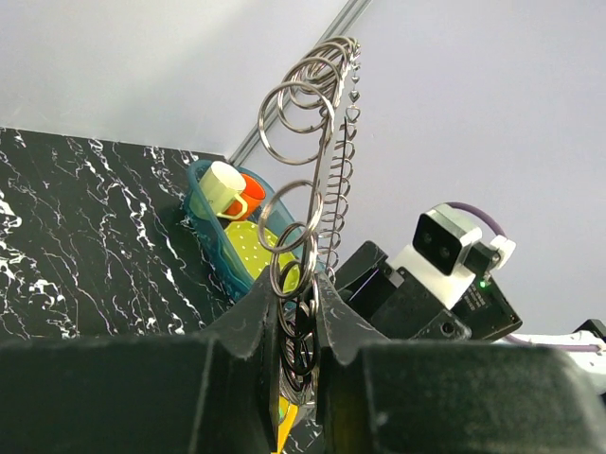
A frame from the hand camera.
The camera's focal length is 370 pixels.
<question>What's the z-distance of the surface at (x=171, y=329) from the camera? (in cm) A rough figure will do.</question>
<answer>I'd estimate 57cm.</answer>
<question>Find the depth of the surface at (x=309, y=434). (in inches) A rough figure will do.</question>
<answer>About 24in.</answer>
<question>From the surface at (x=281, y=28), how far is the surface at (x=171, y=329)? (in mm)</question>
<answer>I'd say 669mm.</answer>
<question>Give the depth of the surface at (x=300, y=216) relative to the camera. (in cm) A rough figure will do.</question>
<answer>101cm.</answer>
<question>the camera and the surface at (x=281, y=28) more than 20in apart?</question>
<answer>Yes.</answer>
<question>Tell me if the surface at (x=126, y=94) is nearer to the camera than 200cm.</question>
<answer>Yes.</answer>
